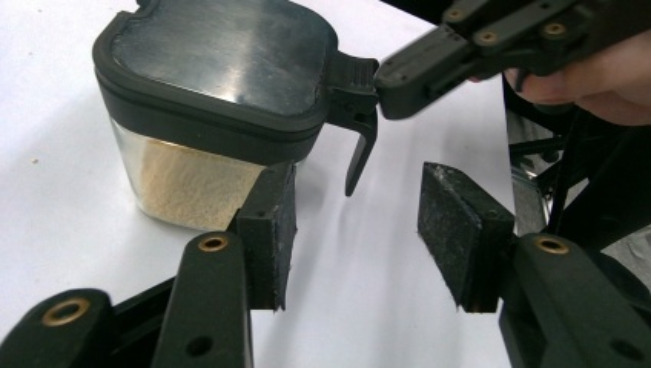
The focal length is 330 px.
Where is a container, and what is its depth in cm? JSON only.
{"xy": [226, 75], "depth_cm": 11.1}
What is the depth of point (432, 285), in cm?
18.4
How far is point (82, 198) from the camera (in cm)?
15.6
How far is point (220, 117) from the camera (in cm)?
10.5
